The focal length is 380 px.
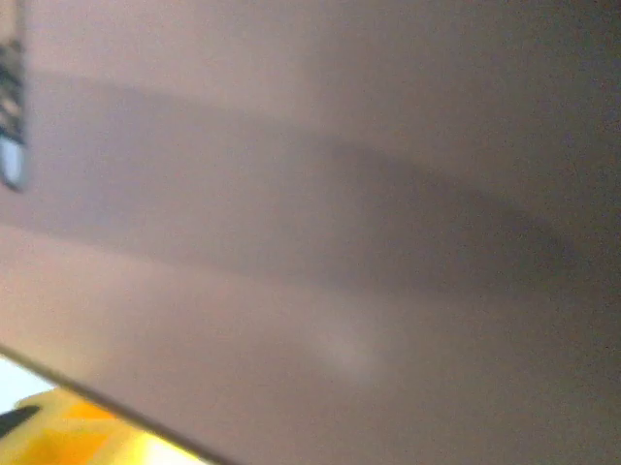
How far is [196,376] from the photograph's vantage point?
51mm

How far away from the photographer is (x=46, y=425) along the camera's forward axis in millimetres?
59
